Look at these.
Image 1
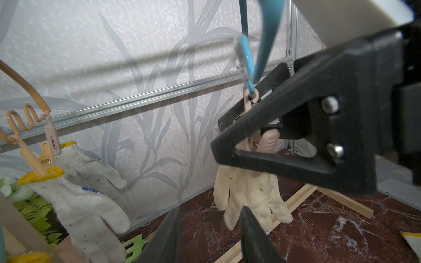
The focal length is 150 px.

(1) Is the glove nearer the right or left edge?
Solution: left
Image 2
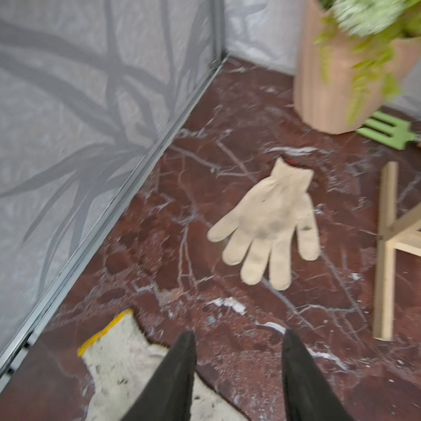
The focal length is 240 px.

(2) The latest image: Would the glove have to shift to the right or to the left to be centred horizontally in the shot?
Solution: left
